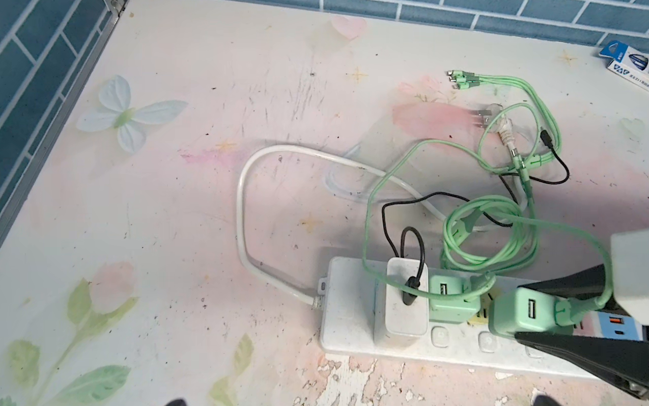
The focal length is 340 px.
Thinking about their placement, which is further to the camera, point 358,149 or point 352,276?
point 358,149

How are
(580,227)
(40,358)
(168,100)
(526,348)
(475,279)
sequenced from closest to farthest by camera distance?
(475,279), (526,348), (40,358), (580,227), (168,100)

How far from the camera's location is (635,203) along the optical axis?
384 mm

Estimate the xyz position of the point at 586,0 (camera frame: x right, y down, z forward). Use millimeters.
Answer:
(400, -287, 493)

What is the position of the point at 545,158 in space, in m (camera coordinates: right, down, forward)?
(0.271, -0.050, 0.394)

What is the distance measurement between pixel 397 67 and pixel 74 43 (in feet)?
1.490

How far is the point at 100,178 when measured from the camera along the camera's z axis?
39.6cm

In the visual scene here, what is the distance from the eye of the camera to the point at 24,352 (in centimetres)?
31.6

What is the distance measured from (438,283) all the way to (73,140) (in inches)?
16.61

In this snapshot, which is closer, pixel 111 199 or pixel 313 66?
pixel 111 199

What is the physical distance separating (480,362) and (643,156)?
1.221ft

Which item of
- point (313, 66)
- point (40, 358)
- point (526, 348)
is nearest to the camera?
point (526, 348)

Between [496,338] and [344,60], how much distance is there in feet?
1.241

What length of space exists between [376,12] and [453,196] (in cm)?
33.9

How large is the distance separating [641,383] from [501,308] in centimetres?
8.5

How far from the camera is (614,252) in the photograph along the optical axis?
13.9cm

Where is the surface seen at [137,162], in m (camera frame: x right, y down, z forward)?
(-0.205, -0.042, 0.406)

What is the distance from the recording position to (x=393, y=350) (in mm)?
276

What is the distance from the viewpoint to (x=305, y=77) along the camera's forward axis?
0.469 meters

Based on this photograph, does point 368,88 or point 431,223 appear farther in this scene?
point 368,88

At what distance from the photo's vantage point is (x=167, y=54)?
484 mm

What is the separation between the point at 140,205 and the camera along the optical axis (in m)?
0.382

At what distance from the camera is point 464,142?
42.2cm
